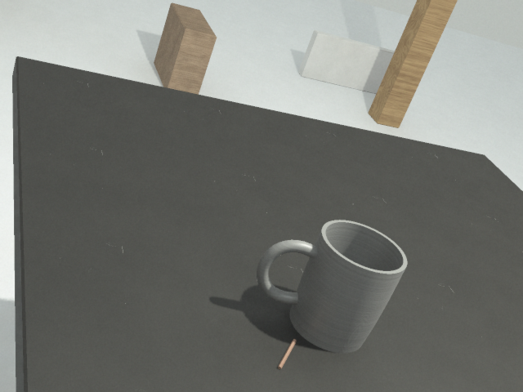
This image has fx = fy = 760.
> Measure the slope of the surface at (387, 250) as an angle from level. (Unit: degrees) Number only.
90
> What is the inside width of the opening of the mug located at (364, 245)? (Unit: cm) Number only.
6.7
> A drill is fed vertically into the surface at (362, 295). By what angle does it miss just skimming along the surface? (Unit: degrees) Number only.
1
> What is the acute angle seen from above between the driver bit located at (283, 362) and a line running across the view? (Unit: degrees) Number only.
70
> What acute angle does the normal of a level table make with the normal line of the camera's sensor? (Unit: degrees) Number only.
64
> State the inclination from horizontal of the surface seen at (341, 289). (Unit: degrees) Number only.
89
